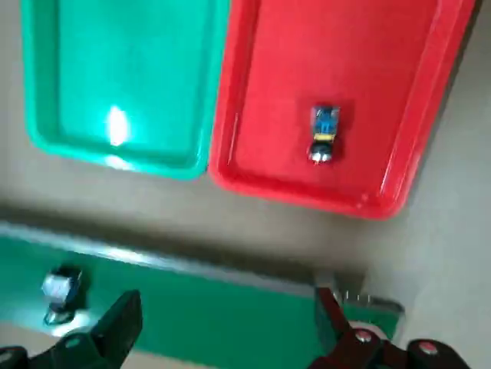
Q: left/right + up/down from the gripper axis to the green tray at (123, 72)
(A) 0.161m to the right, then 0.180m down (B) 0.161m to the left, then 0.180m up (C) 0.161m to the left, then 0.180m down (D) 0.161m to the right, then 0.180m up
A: B
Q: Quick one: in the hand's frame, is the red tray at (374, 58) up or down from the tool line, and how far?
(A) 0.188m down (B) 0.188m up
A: B
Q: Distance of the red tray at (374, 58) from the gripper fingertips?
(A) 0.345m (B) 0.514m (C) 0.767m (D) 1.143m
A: A
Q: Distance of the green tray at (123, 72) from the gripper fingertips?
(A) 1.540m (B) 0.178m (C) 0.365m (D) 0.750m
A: C
